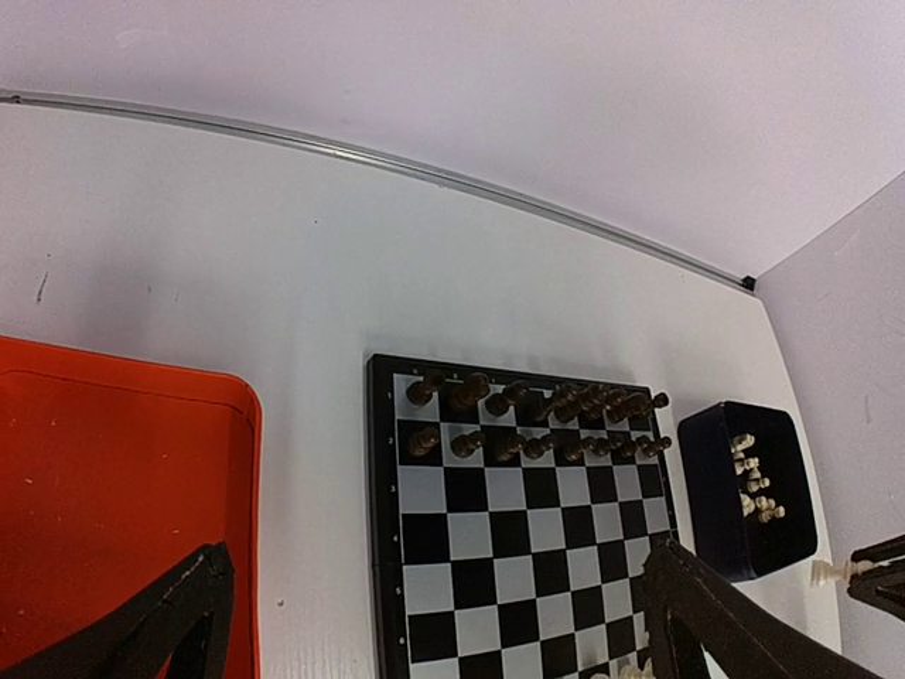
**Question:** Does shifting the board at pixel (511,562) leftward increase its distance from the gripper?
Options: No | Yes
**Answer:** No

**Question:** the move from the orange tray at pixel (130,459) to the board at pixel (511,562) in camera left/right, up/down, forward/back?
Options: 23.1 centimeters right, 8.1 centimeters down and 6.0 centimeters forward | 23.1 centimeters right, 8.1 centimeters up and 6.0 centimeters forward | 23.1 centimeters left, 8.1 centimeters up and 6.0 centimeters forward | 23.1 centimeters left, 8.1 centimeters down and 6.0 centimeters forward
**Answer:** 23.1 centimeters right, 8.1 centimeters down and 6.0 centimeters forward

